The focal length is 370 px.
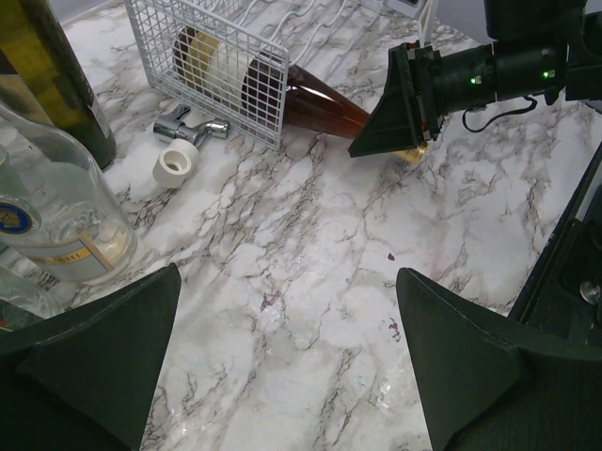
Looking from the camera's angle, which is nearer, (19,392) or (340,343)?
(19,392)

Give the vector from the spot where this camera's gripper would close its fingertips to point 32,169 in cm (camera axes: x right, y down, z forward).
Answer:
(-17.2, -5.9, 9.0)

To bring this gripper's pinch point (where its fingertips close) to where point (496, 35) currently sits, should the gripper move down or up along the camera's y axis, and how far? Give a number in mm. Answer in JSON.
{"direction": "up", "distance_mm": 186}

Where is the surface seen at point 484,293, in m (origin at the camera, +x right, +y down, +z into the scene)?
(0.206, 0.072, 0.417)

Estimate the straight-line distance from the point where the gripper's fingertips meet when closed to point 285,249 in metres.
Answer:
0.263

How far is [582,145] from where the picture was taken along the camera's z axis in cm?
55.1

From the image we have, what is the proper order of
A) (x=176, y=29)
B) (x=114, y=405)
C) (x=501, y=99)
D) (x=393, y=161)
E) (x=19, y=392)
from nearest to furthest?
1. (x=19, y=392)
2. (x=114, y=405)
3. (x=501, y=99)
4. (x=176, y=29)
5. (x=393, y=161)

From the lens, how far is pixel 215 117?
48.2cm

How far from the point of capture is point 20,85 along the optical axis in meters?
0.303

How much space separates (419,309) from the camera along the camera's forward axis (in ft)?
0.399

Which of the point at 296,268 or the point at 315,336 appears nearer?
the point at 315,336

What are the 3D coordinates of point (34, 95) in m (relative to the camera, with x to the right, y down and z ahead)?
(-0.234, -0.117, 0.316)

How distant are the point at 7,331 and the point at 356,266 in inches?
12.25

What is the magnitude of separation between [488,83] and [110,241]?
373 millimetres

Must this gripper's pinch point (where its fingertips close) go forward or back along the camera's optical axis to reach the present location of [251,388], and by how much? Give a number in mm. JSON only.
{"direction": "forward", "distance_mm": 193}

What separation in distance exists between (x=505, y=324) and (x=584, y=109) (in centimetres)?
68.1

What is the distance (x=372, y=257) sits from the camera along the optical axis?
1.377 feet

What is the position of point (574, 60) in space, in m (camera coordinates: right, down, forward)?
(0.217, -0.136, 0.293)

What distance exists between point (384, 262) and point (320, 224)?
0.085m

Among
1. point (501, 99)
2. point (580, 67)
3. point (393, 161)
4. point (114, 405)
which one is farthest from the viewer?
point (393, 161)

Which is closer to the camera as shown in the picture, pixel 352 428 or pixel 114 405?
pixel 114 405

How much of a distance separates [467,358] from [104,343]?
9.0cm

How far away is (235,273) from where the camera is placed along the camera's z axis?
1.284 feet

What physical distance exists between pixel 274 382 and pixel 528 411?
12.32 inches

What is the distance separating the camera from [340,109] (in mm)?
430

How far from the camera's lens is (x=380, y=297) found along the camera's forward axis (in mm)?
399

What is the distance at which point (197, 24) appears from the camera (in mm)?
373
